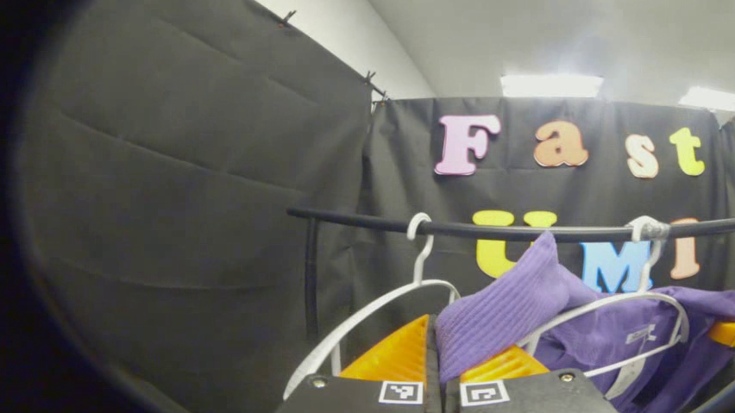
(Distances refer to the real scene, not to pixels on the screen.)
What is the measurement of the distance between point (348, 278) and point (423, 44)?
2644 mm

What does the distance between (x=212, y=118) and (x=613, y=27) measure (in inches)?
117.37

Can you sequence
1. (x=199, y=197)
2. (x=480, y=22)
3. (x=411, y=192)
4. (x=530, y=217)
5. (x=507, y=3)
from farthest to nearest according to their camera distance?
(x=480, y=22) → (x=507, y=3) → (x=411, y=192) → (x=530, y=217) → (x=199, y=197)

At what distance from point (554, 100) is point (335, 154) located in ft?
3.631

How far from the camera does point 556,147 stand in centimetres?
96.7

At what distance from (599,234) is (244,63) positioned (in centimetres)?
110.0

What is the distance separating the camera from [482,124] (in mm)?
1140

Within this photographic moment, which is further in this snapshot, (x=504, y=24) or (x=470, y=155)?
(x=504, y=24)

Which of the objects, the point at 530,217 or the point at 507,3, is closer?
the point at 530,217

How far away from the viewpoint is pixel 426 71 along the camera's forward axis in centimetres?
288.5

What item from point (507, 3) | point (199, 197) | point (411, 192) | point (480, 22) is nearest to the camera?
point (199, 197)

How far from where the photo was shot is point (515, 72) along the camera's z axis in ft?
8.053

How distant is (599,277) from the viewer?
29.36 inches

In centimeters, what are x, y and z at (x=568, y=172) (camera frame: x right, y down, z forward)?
(83.2, -14.4, 91.8)

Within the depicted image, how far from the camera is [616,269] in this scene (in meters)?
0.719

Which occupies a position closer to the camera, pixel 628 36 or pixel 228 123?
pixel 228 123

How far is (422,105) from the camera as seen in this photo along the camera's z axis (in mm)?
1320

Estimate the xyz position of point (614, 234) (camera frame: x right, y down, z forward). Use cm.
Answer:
(27.2, 5.0, 21.8)

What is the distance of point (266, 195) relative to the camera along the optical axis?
0.906 m

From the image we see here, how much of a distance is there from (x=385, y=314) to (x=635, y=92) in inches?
146.21

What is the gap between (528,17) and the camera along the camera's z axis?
5.040 ft

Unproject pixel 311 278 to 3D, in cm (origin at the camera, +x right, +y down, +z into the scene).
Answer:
(-10.8, 15.2, 49.1)

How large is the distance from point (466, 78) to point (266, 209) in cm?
302.5
